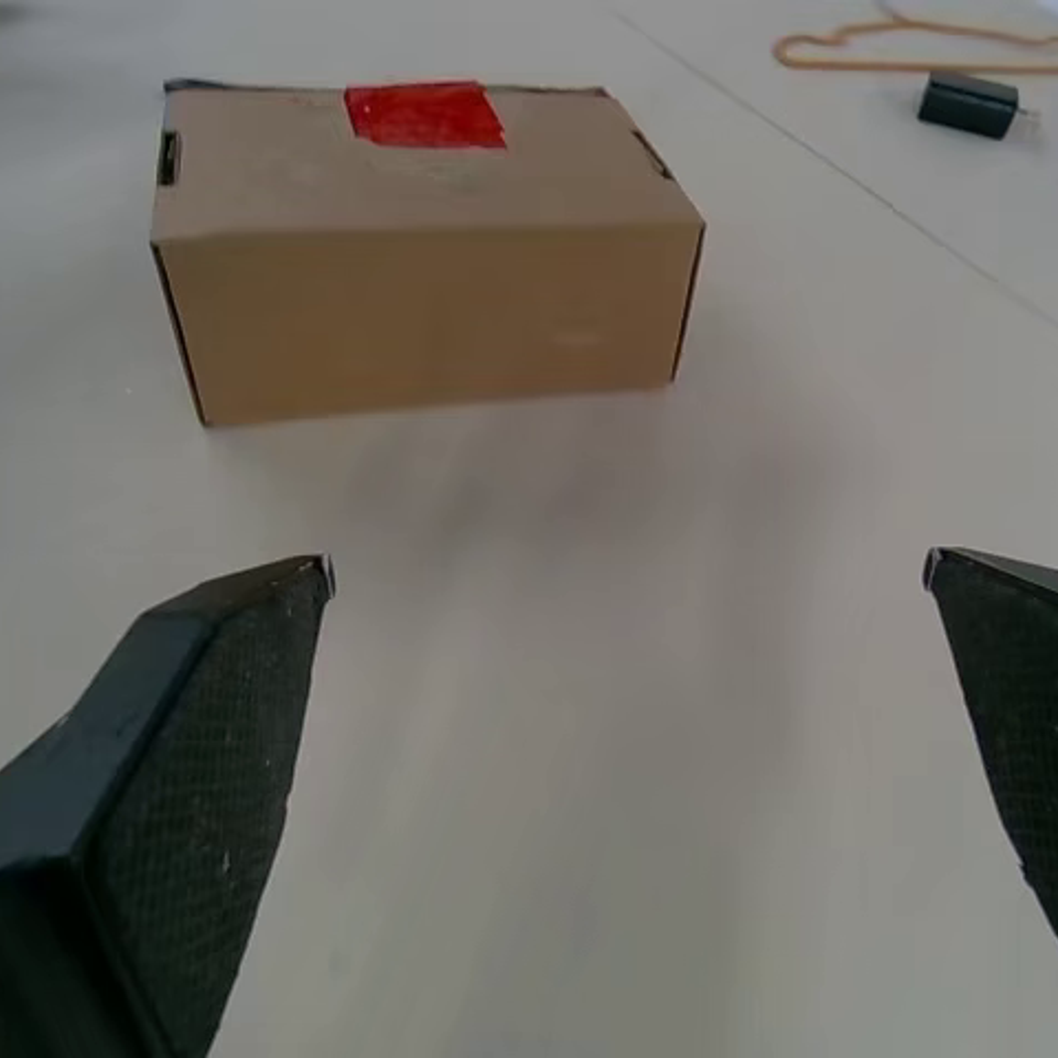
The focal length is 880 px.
**Teleop here, how wide is the box at pixel column 424, row 241 so I can set the jaws?**
14.9 centimeters

